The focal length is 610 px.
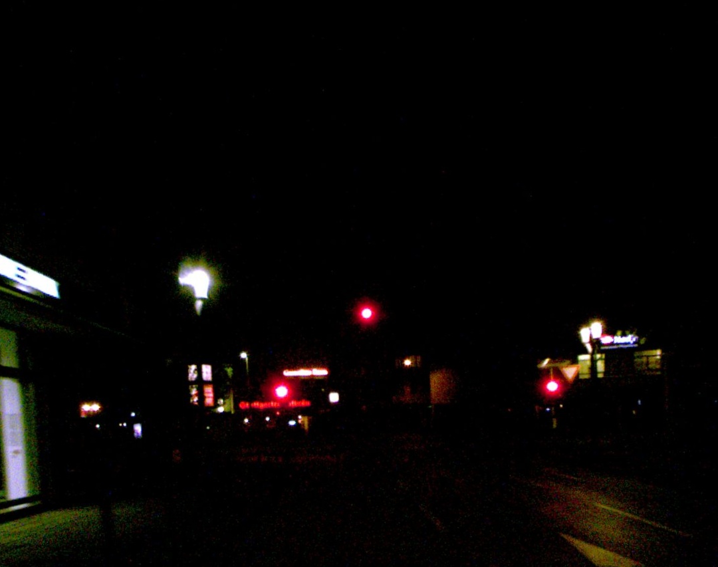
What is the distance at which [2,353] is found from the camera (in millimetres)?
11499

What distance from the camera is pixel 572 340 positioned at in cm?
4886

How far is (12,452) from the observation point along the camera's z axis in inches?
438

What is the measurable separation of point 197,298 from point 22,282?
3.42 meters

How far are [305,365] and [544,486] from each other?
160ft

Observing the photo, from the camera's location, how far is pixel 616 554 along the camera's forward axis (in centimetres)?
666

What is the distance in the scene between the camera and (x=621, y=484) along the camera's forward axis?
13455mm

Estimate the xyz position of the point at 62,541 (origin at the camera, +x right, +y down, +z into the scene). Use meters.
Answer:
(-4.40, 3.78, 8.38)

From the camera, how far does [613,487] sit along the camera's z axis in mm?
12972

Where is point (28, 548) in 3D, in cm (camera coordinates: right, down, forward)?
(-466, 369, 794)

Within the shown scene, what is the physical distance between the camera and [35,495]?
1100 centimetres

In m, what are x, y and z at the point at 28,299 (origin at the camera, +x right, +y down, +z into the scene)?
(-4.64, 0.26, 8.76)

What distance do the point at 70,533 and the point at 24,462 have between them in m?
2.89

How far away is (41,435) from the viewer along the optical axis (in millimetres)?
11548

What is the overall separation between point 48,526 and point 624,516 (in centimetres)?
975

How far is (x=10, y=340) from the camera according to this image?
1167 centimetres
